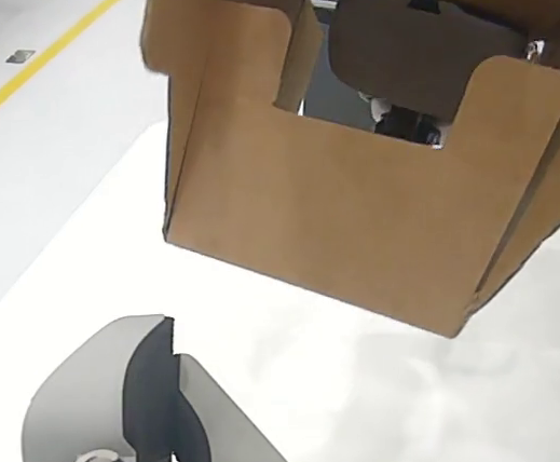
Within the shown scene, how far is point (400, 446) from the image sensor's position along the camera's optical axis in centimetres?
41.5

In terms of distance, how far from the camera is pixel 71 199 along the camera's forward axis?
1.72 meters

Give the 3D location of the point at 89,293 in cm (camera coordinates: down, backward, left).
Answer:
(6.2, -54.6, 20.6)

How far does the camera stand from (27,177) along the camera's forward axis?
1828 millimetres

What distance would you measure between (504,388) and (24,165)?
185.3cm

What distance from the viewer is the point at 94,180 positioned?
178.9cm

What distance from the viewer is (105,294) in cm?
54.5

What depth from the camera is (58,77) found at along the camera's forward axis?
233.2cm

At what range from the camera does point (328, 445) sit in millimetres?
415

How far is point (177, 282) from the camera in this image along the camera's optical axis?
0.55 m

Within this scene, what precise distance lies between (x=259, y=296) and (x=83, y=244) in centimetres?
22.9

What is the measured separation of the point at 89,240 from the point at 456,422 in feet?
1.44

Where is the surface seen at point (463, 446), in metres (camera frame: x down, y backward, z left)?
(0.168, -0.415, -0.147)

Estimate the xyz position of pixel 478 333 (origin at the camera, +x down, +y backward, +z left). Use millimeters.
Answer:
(92, -495, -177)

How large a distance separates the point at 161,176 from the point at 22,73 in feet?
6.80

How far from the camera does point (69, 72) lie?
234.0 centimetres

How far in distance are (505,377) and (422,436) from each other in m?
0.09
